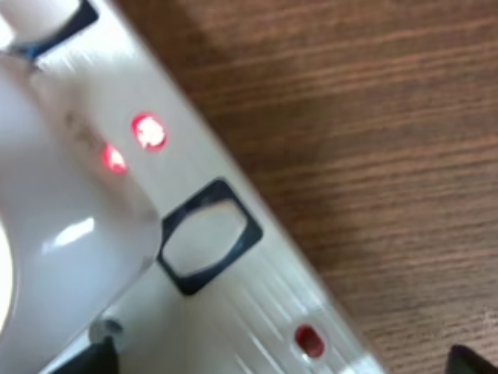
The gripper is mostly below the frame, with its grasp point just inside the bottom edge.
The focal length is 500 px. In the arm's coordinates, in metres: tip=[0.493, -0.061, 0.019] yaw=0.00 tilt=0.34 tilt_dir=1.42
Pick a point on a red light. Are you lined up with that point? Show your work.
Red light: pixel (146, 125)
Spot straight below the gripper: (277, 354)
Error right in the image: about -0.026 m
Error up in the image: about 0.047 m
Image right, in the arm's axes = (cos(yaw), sin(yaw)) = (cos(0.00), sin(0.00)) = (1.000, 0.000)
Image up, in the arm's axes = (-sin(yaw), cos(yaw)) = (0.000, 1.000)
Move = error right * image right + error up * image up = -0.026 * (1.000, 0.000) + 0.047 * (0.000, 1.000) = (-0.026, 0.047) m
Goal = tip + move = (0.493, -0.061) + (-0.026, 0.047) = (0.467, -0.014) m
Distance to move = sqrt((-0.026)^2 + 0.047^2) = 0.054 m
Lined up (within 0.02 m)? 0.054 >= 0.02, so no
